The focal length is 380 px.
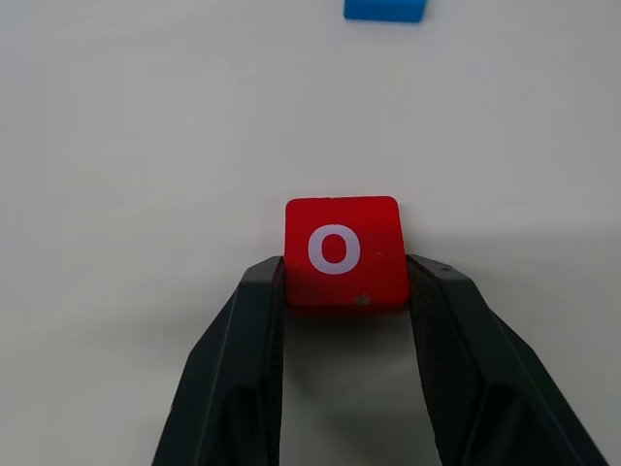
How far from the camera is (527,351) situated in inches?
2.54

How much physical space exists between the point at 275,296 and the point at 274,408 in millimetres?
20

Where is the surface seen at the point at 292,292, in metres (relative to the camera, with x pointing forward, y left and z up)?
(0.092, 0.003, -0.014)

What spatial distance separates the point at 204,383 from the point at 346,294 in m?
0.04

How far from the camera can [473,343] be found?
0.06 meters

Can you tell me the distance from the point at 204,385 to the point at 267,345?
1.2 centimetres

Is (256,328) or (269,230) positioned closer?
(256,328)

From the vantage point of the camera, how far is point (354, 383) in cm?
9.9

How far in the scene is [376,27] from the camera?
0.16 meters

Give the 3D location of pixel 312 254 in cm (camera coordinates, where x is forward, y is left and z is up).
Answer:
(9.5, -0.2, -0.5)

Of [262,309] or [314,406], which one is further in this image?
[314,406]

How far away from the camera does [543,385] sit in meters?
0.06

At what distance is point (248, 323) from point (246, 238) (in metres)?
0.05

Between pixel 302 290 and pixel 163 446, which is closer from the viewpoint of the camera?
pixel 163 446

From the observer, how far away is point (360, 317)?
10.9 cm

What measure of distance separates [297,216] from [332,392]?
4.6 cm

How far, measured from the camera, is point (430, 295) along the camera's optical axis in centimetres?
7.9

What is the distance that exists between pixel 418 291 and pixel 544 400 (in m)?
0.03

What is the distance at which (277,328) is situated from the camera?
0.242ft

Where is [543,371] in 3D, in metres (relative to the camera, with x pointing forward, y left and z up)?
(0.063, -0.040, -0.023)

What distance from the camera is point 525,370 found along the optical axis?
0.06 meters
